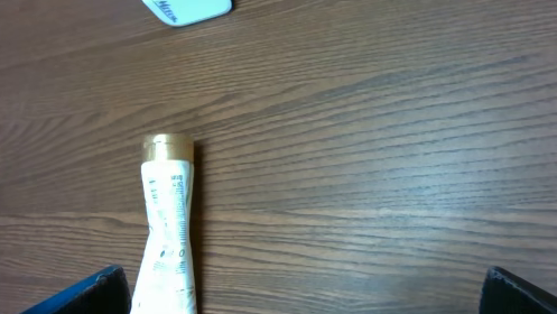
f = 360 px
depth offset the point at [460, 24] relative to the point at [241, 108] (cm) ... -7.0
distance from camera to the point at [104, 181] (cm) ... 42.3
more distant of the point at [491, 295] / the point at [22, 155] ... point at [22, 155]
